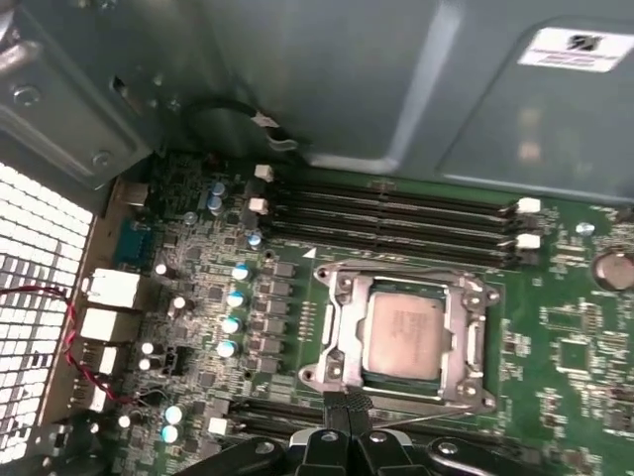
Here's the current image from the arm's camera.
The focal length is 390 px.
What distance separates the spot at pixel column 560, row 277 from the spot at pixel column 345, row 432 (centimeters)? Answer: Taking depth into account, the spot at pixel column 560, row 277 and the spot at pixel column 345, row 432 are 16.8cm apart.
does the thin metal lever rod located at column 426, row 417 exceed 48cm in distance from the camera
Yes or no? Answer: no
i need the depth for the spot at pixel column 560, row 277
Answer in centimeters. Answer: The spot at pixel column 560, row 277 sits 21.8cm from the camera.
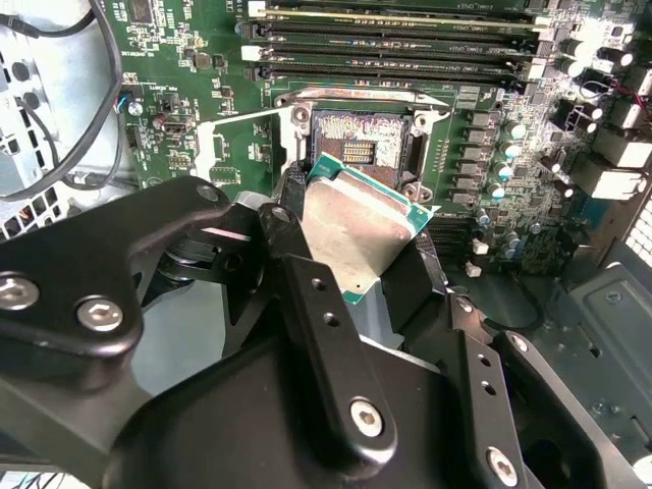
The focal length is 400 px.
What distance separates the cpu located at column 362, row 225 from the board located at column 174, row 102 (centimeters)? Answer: Taking depth into account, the cpu located at column 362, row 225 and the board located at column 174, row 102 are 15.9cm apart.
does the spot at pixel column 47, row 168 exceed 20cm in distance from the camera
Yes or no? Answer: yes
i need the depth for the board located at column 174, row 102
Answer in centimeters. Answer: The board located at column 174, row 102 sits 23.4cm from the camera.
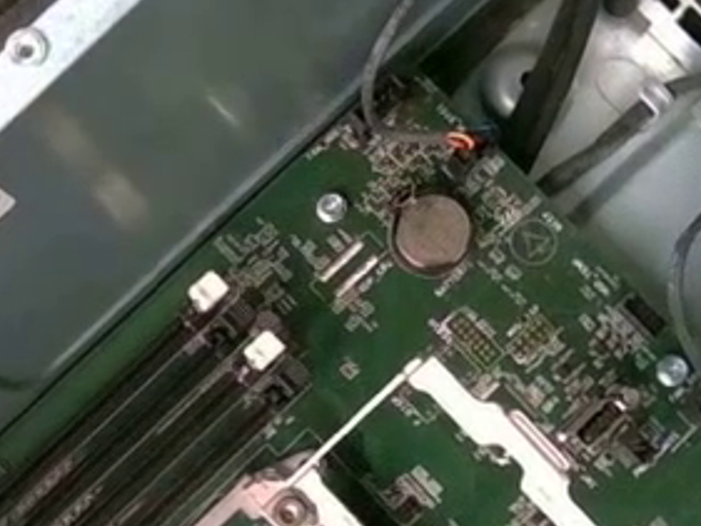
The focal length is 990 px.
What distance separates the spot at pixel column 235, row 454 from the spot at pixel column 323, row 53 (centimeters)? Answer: Taking depth into account, the spot at pixel column 235, row 454 and the spot at pixel column 323, row 53 are 10.3cm apart.
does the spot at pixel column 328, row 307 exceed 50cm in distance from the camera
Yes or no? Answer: no
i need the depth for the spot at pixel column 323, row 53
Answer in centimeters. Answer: The spot at pixel column 323, row 53 sits 23.2cm from the camera.
